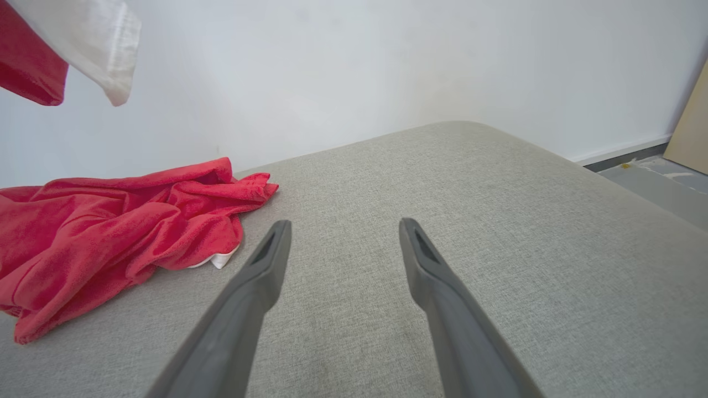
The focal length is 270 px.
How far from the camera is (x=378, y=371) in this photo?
0.153 meters

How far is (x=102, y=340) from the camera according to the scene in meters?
0.193

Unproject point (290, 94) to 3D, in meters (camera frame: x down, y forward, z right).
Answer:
(-0.246, 0.532, -0.126)

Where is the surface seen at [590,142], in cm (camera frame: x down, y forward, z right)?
(-21.1, 71.9, 64.0)

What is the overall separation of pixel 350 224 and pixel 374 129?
403 millimetres

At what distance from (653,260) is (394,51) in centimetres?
51.6

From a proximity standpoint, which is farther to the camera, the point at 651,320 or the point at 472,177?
the point at 472,177

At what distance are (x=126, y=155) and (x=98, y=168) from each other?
6.7 cm

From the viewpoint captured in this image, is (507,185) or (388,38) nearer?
(507,185)

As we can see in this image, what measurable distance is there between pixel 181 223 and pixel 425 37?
545mm

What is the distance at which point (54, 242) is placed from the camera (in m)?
0.187

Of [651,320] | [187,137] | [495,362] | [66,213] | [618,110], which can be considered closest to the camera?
[495,362]

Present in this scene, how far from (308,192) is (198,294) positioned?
152mm

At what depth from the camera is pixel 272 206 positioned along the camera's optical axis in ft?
0.978

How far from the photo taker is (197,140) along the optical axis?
0.541 m

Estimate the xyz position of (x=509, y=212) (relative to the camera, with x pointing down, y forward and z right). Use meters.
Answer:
(-0.006, 0.236, 0.135)

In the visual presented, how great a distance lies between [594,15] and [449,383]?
84.0 cm

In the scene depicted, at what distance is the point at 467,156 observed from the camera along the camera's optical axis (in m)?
0.331

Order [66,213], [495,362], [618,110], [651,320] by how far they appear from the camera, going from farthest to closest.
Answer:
[618,110]
[66,213]
[651,320]
[495,362]

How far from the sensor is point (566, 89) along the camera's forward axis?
0.625 meters

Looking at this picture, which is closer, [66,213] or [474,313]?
[474,313]

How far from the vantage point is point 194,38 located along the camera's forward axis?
45.6 cm

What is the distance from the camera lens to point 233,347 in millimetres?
63
